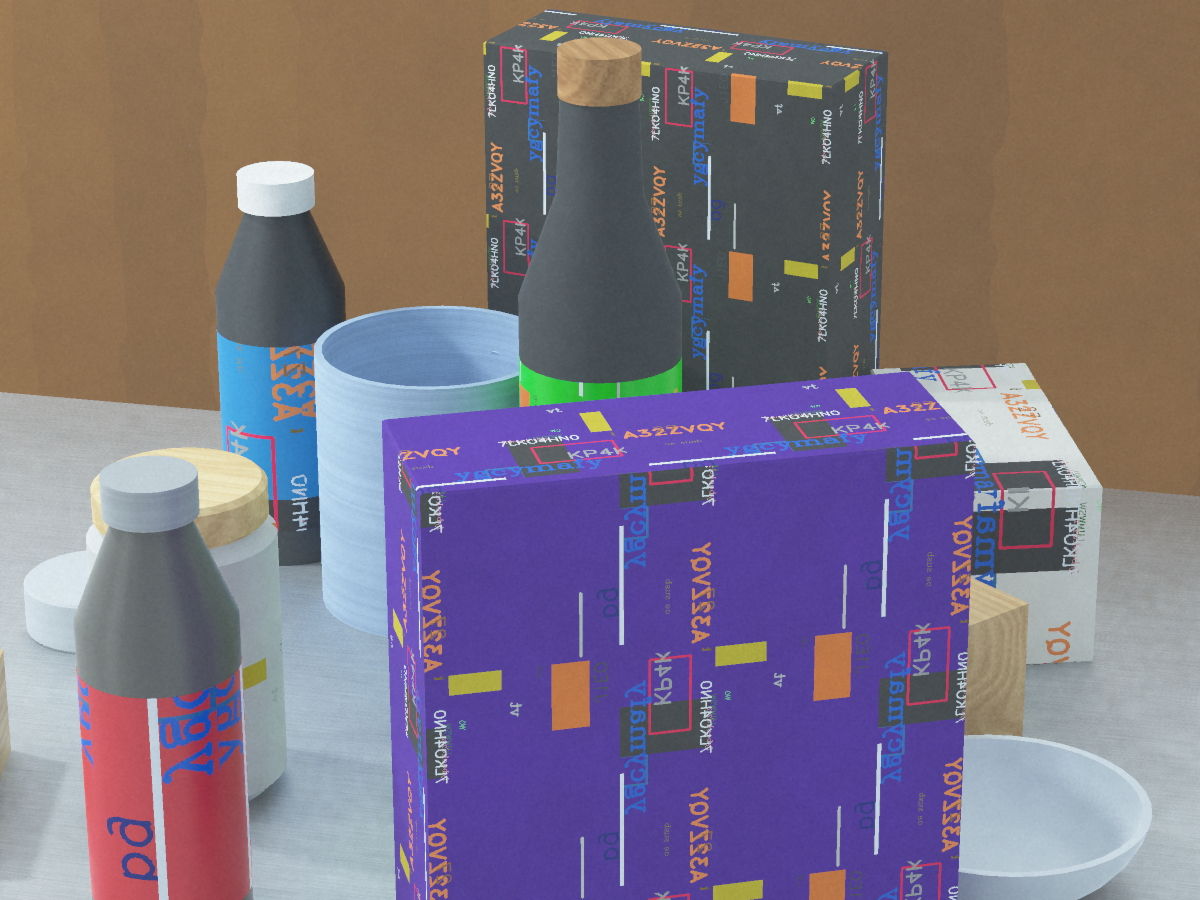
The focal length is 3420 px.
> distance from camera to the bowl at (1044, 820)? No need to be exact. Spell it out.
Forty-five inches.
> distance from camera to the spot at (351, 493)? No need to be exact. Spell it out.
Fifty-one inches.
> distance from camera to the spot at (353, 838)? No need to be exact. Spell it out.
Forty-six inches.
